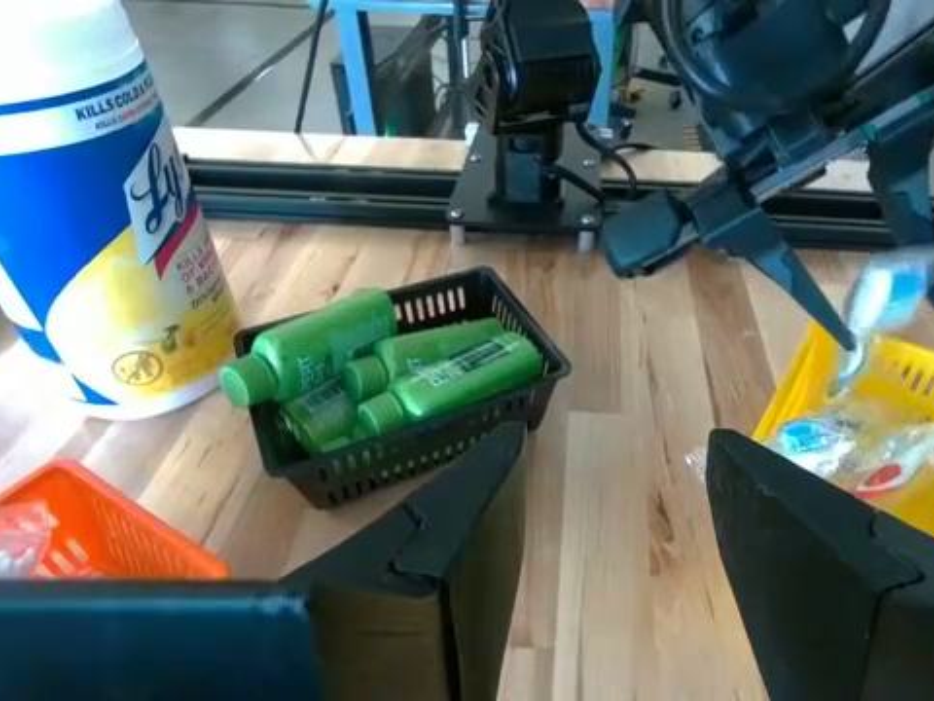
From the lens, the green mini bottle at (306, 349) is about 31.4 centimeters away.
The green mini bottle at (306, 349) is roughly 3.4 centimeters across.
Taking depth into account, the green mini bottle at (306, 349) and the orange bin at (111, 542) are 12.2 centimeters apart.
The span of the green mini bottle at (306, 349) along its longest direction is 9.6 centimeters.
